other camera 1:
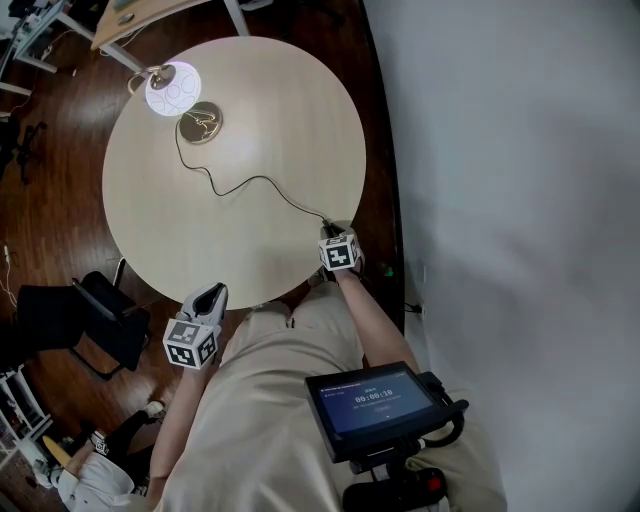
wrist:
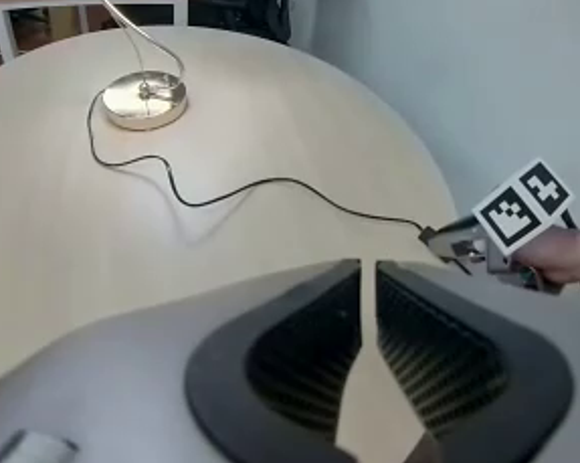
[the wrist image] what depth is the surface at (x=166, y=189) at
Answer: The surface at (x=166, y=189) sits about 0.445 m away.
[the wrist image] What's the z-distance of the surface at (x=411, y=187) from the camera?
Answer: It's 0.506 m away.
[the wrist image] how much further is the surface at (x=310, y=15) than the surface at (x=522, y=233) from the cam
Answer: About 1.245 m.
